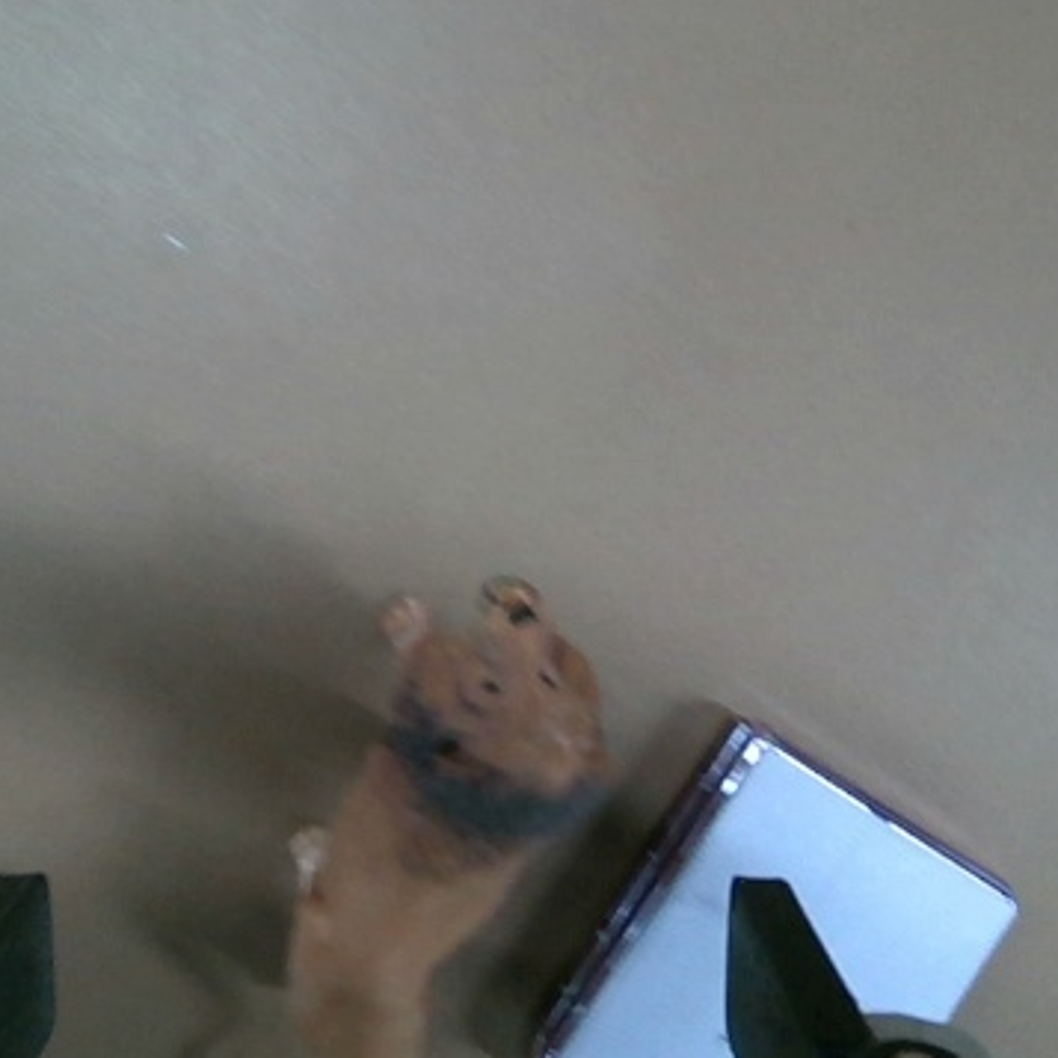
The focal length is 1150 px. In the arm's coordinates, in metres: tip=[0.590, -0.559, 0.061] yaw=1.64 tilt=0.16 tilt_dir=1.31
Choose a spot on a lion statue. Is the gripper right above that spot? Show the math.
Lion statue: pixel (443, 857)
Spot straight below the gripper: (384, 854)
Error right in the picture ≈ 0.008 m
Error up in the picture ≈ 0.000 m
Picture right, in the arm's axes = (cos(yaw), sin(yaw)) = (cos(1.64), sin(1.64)) = (-0.069, 0.998)
Picture up, in the arm's axes = (-sin(yaw), cos(yaw)) = (-0.998, -0.069)
Move = error right × picture right + error up × picture up = 0.008 × (-0.069, 0.998) + 0.000 × (-0.998, -0.069) = (-0.001, 0.008) m
Target = tip + move = (0.590, -0.559) + (-0.001, 0.008) = (0.589, -0.551) m
Distance to move = √((-0.001)² + 0.008²) = 0.008 m
Lined up (within 0.02 m)? 0.008 < 0.02, so yes
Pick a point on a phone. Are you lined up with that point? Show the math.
Phone: pixel (694, 964)
Spot straight below the gripper: (384, 854)
Error right in the picture ≈ 0.063 m
Error up in the picture ≈ -0.047 m
Picture right, in the arm's axes = (cos(yaw), sin(yaw)) = (cos(1.64), sin(1.64)) = (-0.069, 0.998)
Picture up, in the arm's axes = (-sin(yaw), cos(yaw)) = (-0.998, -0.069)
Move = error right × picture right + error up × picture up = 0.063 × (-0.069, 0.998) + (-0.047) × (-0.998, -0.069) = (0.043, 0.066) m
Target = tip + move = (0.590, -0.559) + (0.043, 0.066) = (0.633, -0.493) m
Distance to move = √(0.043² + 0.066²) = 0.079 m
Lined up (within 0.02 m)? 0.079 ≥ 0.02, so no
